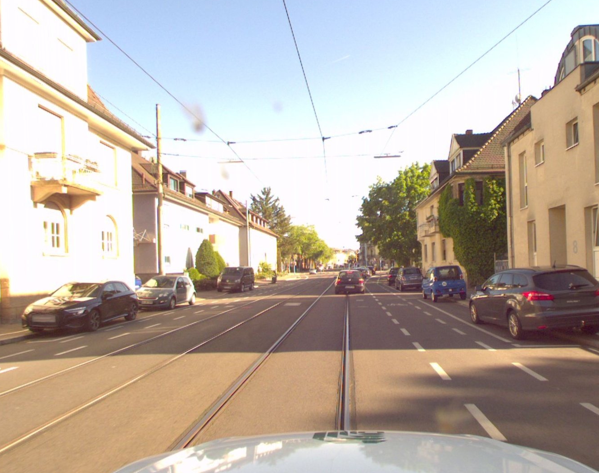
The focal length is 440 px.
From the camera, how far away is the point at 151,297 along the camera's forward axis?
1919 cm

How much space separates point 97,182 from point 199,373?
17.0 meters

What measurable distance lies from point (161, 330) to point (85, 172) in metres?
9.04

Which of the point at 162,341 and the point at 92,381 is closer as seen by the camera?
the point at 92,381

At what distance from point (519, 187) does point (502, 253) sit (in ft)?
32.0

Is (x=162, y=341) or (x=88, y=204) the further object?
(x=88, y=204)

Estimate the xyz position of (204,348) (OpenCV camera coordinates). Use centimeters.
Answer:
(-183, 220, 874)

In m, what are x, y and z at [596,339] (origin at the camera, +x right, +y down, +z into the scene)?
(5.73, 1.96, 7.77)

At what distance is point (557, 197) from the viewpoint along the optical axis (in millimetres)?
13634

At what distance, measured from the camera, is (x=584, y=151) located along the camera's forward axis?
12013 millimetres

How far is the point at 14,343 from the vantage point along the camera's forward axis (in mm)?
12176

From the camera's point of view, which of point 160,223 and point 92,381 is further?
point 160,223

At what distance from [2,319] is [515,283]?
50.9ft

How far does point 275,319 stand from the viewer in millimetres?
13240

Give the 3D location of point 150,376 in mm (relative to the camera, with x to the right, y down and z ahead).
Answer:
(-2192, 2085, 6676)

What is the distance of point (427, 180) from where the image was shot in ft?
146

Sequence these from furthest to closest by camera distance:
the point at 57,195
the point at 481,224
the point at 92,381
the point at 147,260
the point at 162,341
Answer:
the point at 147,260 → the point at 481,224 → the point at 57,195 → the point at 162,341 → the point at 92,381

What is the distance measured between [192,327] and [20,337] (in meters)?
4.55

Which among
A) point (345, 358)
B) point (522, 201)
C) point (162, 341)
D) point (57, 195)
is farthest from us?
point (57, 195)

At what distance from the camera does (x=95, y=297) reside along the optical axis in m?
13.7

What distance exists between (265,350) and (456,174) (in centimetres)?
2073

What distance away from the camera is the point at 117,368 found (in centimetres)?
730

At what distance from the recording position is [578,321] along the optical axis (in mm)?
7651
